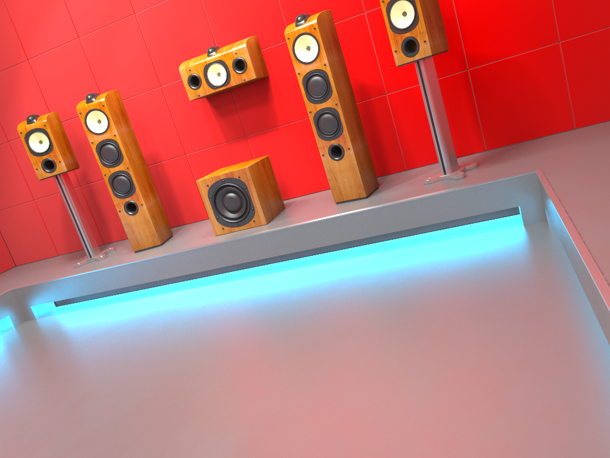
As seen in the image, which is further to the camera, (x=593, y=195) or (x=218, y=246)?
(x=218, y=246)

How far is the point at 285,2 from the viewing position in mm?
3297

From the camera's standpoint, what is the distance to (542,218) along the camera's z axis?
2.51m

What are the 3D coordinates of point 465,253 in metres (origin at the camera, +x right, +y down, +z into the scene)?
(0.74, 0.11, 2.44)

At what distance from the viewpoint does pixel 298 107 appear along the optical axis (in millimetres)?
3484

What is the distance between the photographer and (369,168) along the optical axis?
10.1ft

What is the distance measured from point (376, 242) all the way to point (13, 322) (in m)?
2.54

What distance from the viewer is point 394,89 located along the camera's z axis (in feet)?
10.8

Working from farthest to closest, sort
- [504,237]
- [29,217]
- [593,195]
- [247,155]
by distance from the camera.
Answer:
[29,217] > [247,155] > [504,237] > [593,195]

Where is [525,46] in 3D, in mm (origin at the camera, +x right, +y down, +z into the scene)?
(1254, -1034, 3002)

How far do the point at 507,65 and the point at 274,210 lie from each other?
1.61 meters

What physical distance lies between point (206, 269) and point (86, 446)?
1437 millimetres

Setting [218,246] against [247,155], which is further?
[247,155]

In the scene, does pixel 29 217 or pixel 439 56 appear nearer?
pixel 439 56

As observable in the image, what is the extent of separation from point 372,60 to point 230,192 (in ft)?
3.92

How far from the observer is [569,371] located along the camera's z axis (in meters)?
1.41

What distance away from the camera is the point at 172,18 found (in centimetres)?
353

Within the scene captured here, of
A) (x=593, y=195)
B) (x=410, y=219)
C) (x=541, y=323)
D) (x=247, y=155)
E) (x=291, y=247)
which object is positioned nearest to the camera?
(x=541, y=323)

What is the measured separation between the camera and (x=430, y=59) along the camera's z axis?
109 inches

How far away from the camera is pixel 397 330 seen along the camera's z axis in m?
1.92

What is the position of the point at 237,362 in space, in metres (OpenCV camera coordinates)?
(-0.26, 0.52, 2.07)

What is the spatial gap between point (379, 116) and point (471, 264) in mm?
1394

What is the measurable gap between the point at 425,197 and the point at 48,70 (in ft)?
9.85
